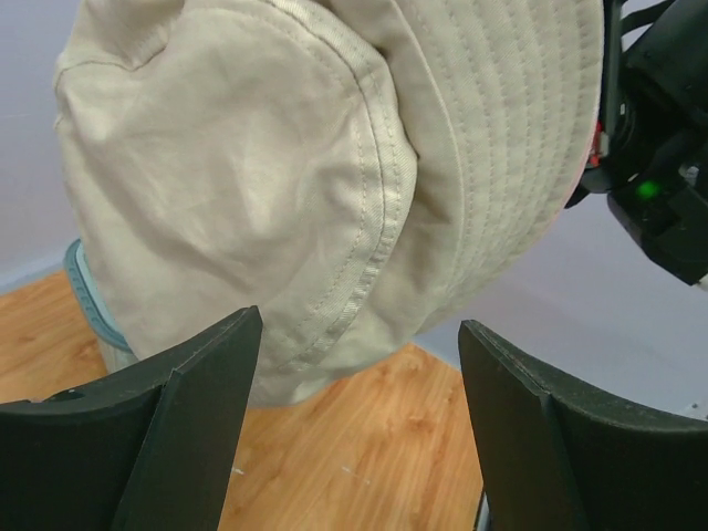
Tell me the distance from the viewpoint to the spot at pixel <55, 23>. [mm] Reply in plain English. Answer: I'd estimate 510 mm.
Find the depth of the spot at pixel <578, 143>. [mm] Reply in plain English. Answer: 159 mm.
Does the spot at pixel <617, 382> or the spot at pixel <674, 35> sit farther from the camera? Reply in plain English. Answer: The spot at pixel <617, 382> is the more distant one.
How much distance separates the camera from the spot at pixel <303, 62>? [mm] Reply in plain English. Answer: Somewhere near 132 mm.
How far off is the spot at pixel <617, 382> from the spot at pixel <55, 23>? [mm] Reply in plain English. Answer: Just about 955 mm.
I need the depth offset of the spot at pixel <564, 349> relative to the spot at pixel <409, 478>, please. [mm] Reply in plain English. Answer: 157 mm farther.
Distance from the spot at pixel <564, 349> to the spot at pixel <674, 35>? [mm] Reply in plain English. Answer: Close to 602 mm.
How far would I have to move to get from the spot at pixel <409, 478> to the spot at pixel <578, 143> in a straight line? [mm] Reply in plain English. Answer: Just about 540 mm.
